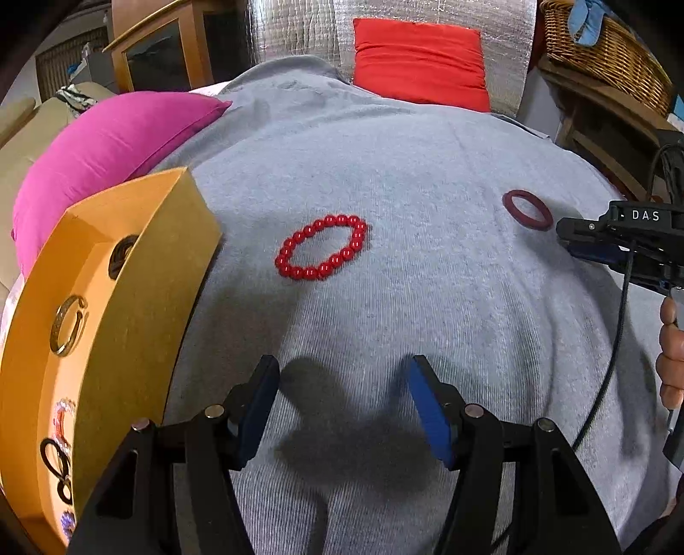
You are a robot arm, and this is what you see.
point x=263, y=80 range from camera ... 388 millimeters
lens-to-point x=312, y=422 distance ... 112 millimeters
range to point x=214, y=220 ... 160 millimeters
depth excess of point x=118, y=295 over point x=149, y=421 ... 21 millimeters
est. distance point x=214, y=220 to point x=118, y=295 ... 92 millimeters
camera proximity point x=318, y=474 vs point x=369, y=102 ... point x=318, y=474
